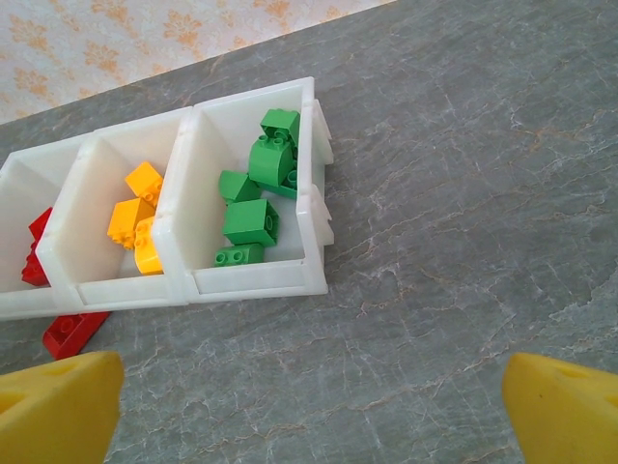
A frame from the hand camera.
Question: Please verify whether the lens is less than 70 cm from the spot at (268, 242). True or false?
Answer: true

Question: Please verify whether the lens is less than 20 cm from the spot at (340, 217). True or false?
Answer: false

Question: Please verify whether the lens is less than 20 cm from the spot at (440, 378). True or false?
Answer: false

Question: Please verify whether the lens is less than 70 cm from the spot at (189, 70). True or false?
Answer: true

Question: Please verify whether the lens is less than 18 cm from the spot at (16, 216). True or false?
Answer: false

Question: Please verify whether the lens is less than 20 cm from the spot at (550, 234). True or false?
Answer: false

